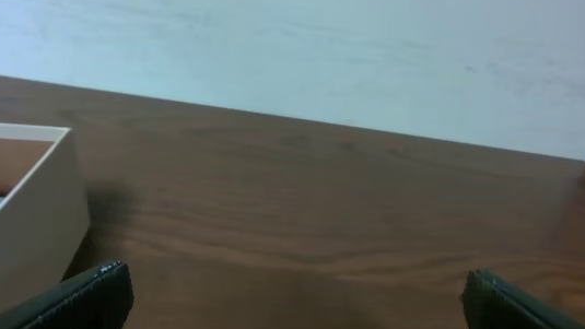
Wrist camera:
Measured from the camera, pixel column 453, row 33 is 21.5 inches away.
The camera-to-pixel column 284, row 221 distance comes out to 15.1 inches.
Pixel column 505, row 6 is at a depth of 20.6 inches.
